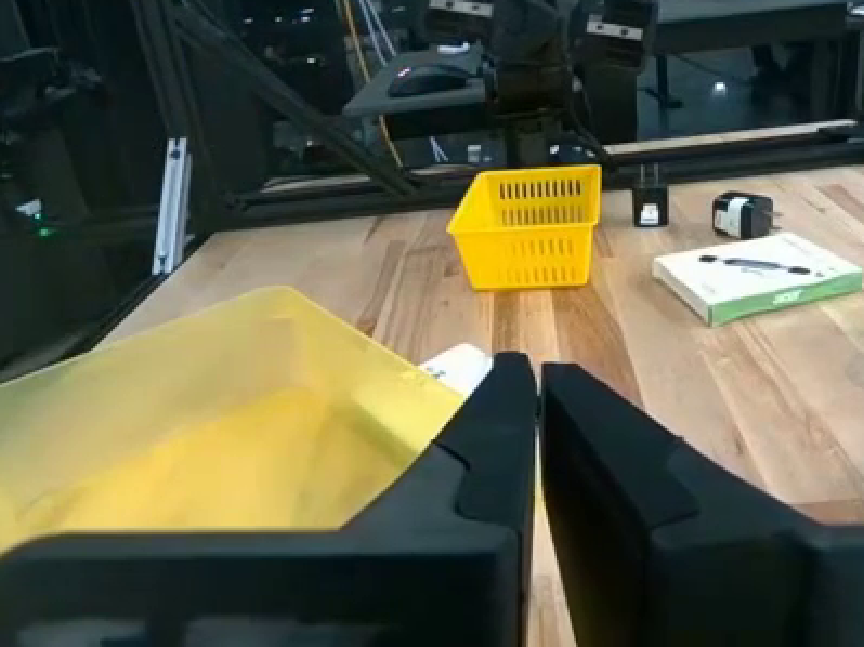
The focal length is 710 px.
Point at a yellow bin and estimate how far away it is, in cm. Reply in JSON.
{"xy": [529, 258], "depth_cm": 54.6}
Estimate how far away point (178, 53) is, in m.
0.711
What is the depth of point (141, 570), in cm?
3.5
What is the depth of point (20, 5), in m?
2.447
